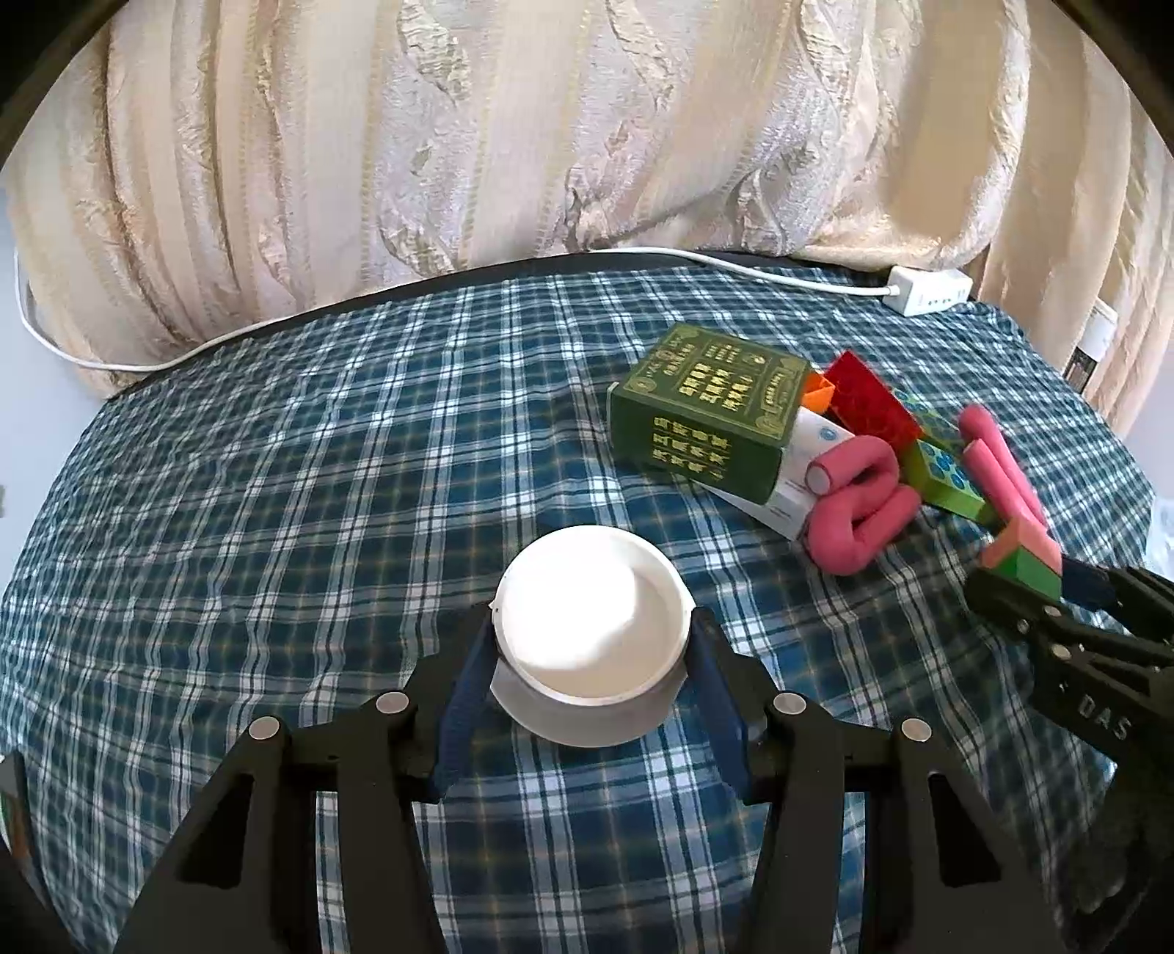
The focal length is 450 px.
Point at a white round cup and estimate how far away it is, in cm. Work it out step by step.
Position in the image: (593, 610)
Edges: (493, 622), (684, 649)
Apparent size = √((684 − 493)² + (649 − 622)²) = 193 px
Real size ≈ 4.7 cm
Depth = focal length × real size ÷ apparent size = 450 × 4.7 ÷ 193 = 11.0 cm
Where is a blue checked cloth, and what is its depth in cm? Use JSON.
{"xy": [263, 531], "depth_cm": 18.1}
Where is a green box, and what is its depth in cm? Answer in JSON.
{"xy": [706, 409], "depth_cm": 15.1}
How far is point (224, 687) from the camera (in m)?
0.126
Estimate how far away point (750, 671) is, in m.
0.087
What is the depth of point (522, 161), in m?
0.303
